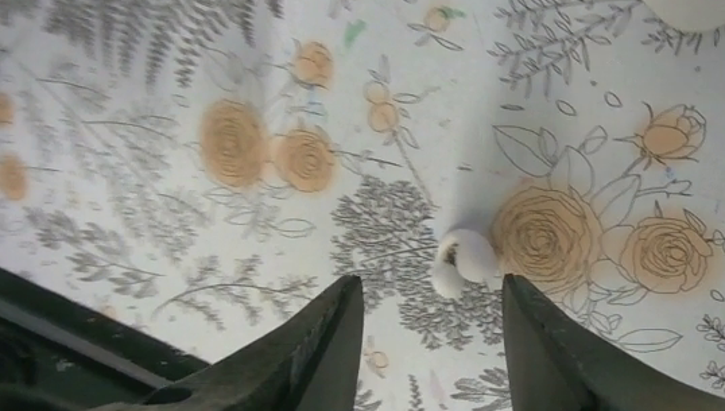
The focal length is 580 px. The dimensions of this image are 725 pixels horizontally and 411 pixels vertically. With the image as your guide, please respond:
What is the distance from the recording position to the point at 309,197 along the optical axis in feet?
0.835

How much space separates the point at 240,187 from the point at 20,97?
6.40 inches

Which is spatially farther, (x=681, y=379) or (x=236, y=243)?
(x=236, y=243)

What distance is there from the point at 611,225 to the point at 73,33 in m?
0.281

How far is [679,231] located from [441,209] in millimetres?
85

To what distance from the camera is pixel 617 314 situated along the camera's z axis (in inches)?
7.56

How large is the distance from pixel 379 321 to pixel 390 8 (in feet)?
0.411

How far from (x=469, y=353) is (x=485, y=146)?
0.082 metres

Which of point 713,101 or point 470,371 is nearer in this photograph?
point 713,101

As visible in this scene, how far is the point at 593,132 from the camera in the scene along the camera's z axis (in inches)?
7.38

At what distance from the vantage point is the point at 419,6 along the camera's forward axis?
213mm

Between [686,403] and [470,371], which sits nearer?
[686,403]

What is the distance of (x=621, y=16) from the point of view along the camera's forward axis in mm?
177

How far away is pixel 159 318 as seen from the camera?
32.0 cm

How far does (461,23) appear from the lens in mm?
206

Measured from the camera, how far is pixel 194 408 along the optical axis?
0.070 m

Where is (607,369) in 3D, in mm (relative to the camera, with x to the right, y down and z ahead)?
(36, 24, 81)

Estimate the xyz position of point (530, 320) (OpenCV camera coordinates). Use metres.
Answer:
(0.031, 0.021, 0.106)

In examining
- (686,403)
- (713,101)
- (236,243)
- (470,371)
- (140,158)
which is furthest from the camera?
(140,158)

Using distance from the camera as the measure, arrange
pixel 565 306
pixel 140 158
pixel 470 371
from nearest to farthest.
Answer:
1. pixel 565 306
2. pixel 470 371
3. pixel 140 158

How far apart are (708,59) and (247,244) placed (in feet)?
0.665

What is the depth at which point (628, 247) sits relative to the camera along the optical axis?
187 millimetres

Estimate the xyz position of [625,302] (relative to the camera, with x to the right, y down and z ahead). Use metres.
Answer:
(0.090, 0.033, 0.190)
